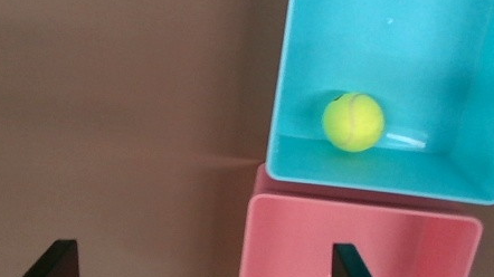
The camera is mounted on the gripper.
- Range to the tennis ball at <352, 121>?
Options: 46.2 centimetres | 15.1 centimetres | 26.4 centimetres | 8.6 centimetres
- 46.2 centimetres
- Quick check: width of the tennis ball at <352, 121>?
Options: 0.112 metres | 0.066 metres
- 0.066 metres
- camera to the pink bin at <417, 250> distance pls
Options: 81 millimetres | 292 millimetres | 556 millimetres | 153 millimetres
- 556 millimetres
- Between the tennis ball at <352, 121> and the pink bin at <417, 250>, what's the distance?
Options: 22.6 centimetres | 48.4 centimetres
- 22.6 centimetres
